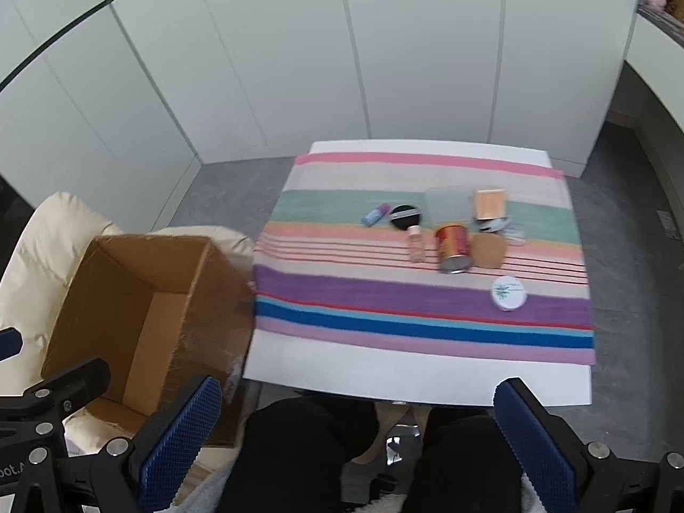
Q: Does the left half of the photo contain more or less of the cork coaster at pixel (x=489, y=251) than the right half? Return JSON.
A: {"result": "less"}
Q: From the viewpoint of someone looking out from the camera, is the cork coaster at pixel (x=489, y=251) on their left or right? Return JSON.
A: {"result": "right"}
